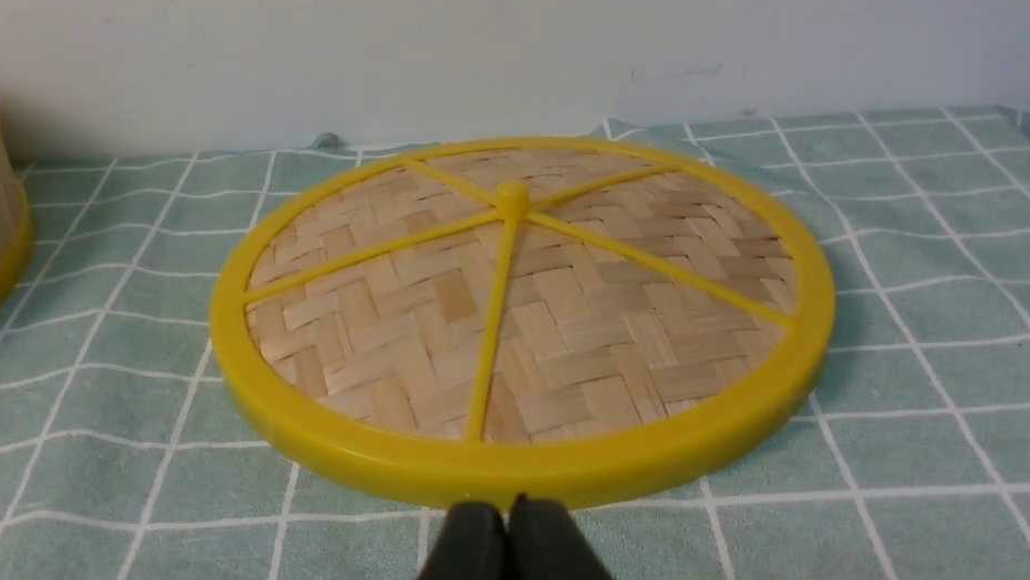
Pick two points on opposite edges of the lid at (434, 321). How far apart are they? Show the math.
Actual span ≈ 23.9 cm
Endpoints: (212, 320), (833, 325)
Apparent span = √((833 − 212)² + (325 − 320)²) = 621 px
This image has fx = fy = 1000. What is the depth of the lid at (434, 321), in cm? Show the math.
Distance = focal length × actual span ÷ apparent span = 1000 × 23.9 ÷ 621 = 38.5 cm
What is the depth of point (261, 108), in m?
0.556
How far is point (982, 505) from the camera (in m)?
0.312
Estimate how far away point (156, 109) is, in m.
0.558
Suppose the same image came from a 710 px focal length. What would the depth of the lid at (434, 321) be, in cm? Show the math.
Distance = focal length × actual span ÷ apparent span = 710 × 23.9 ÷ 621 = 27.3 cm
